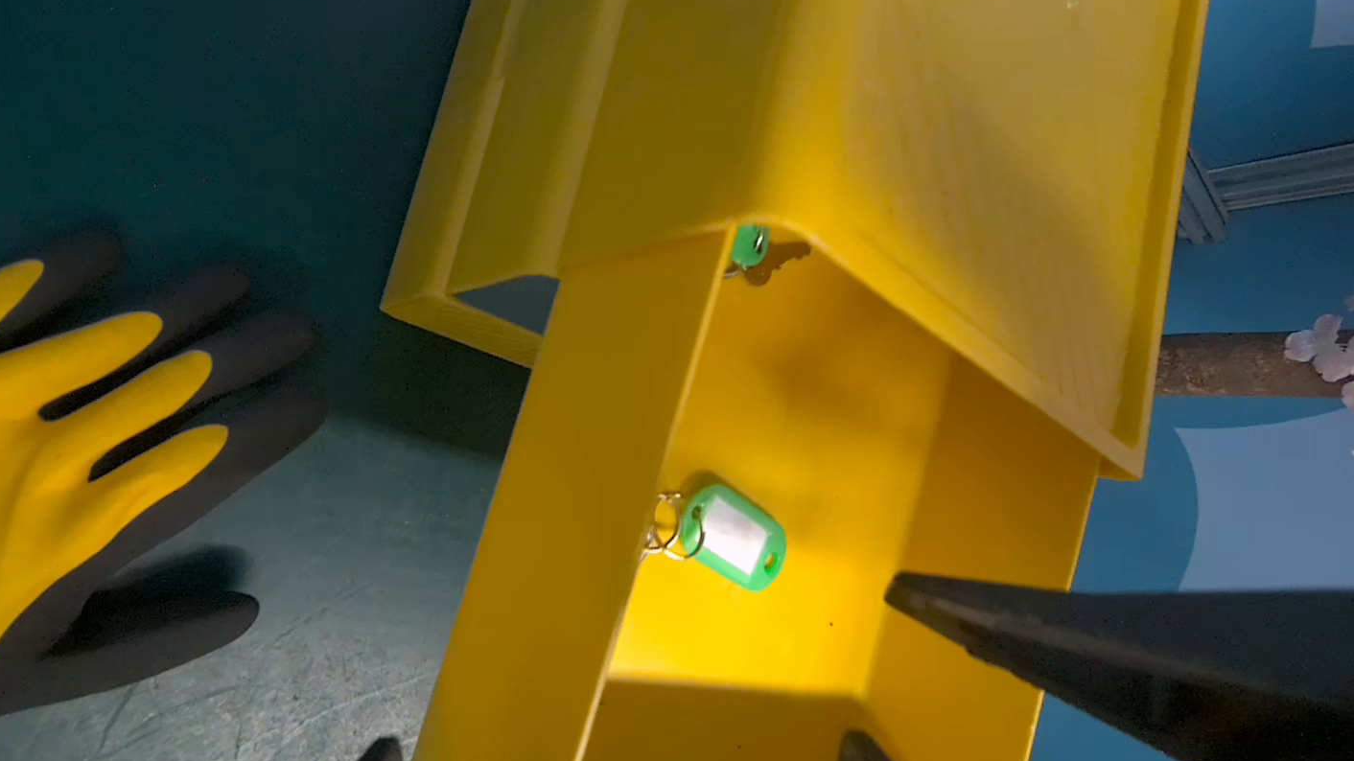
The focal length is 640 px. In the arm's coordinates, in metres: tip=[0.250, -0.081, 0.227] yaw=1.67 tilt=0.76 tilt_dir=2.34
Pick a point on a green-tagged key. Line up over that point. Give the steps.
Green-tagged key: pixel (733, 535)
Where the gripper would land: (561, 685)
Error right in the picture ≈ 0.086 m
Error up in the picture ≈ 0.002 m
Picture right, in the arm's axes = (cos(yaw), sin(yaw)) = (cos(1.67), sin(1.67)) = (-0.099, 0.995)
Picture up, in the arm's axes = (-sin(yaw), cos(yaw)) = (-0.995, -0.099)
Move = error right · picture right + error up · picture up = 0.086 · (-0.099, 0.995) + 0.002 · (-0.995, -0.099) = (-0.011, 0.085) m
Goal = tip + move = (0.250, -0.081) + (-0.011, 0.085) = (0.239, 0.004) m
Length of the move = √((-0.011)² + 0.085²) = 0.086 m
Lined up before the move (within 0.02 m)? 0.086 ≥ 0.02, so no
